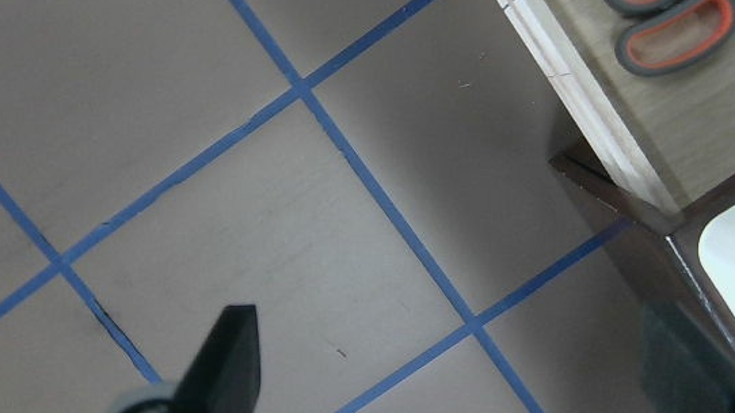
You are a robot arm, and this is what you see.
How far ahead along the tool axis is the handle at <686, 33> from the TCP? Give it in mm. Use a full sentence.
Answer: Projected onto the approach axis, the distance from the fingertips to the handle at <686, 33> comes to 212 millimeters.
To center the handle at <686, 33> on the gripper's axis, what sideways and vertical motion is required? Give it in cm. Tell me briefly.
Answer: Move the gripper 15.5 centimeters right and 9.5 centimeters up.
